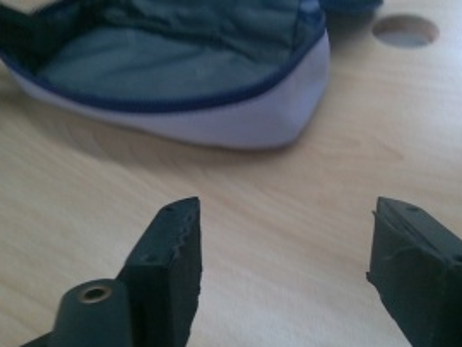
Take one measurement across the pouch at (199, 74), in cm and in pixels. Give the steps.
Real size: about 20.3 cm
Edges: (12, 74), (327, 74)
Size in pixels = 327 - 12 = 315 px
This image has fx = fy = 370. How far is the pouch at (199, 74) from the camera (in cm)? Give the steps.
Depth = focal length * real size / size in pixels = 370 * 20.3 / 315 = 23.8 cm
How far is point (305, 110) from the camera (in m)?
0.213
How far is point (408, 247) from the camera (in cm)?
8.2
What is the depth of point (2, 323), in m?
0.169
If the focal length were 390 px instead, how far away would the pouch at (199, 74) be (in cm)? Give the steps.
Depth = focal length * real size / size in pixels = 390 * 20.3 / 315 = 25.1 cm
